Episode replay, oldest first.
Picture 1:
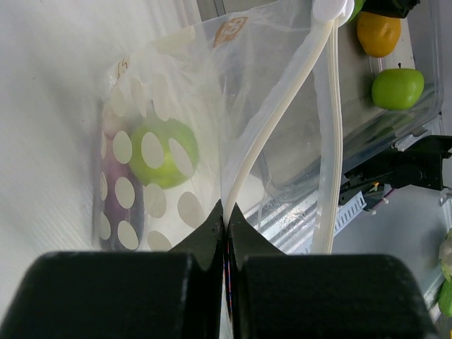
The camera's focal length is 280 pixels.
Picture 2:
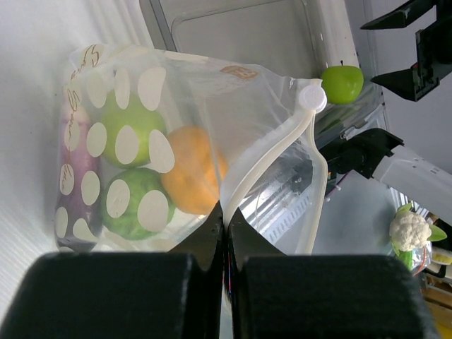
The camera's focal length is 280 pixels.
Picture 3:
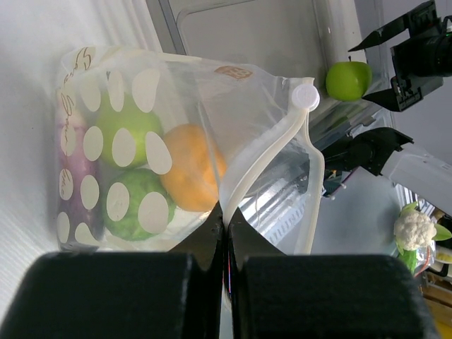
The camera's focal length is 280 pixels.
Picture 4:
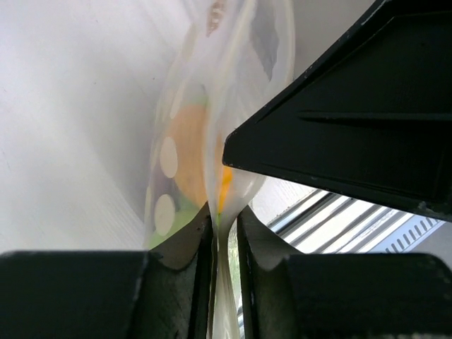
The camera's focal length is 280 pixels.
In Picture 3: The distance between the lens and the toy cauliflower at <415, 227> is seventy-five centimetres.
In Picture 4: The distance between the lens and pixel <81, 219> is thirty-two centimetres.
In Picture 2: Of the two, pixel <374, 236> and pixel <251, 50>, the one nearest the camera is pixel <251, 50>.
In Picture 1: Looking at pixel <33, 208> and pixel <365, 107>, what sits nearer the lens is pixel <33, 208>.
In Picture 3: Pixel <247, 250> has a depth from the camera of eight centimetres.
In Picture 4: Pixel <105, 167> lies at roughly thirty-two centimetres from the camera.
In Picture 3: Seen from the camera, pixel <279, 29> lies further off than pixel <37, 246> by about sixteen centimetres.
